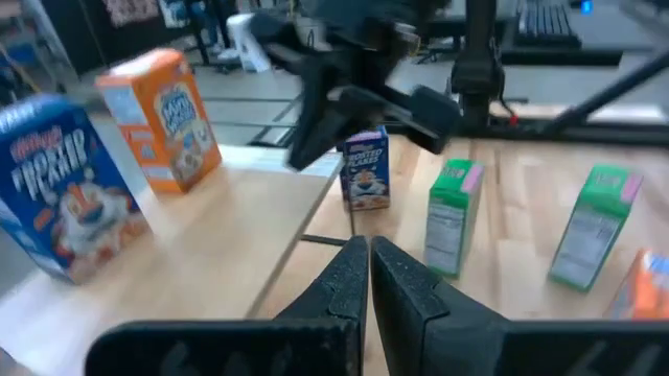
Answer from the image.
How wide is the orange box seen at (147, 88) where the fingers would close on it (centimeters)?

I'd say 8 centimeters.

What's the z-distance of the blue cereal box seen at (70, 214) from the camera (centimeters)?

Estimated at 24 centimeters.

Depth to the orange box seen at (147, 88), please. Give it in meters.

The orange box seen at (147, 88) sits about 0.29 meters away.

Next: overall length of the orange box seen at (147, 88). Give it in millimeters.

I'd guess 127 millimeters.

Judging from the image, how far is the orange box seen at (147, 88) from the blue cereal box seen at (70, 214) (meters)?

Best guess: 0.12 meters.

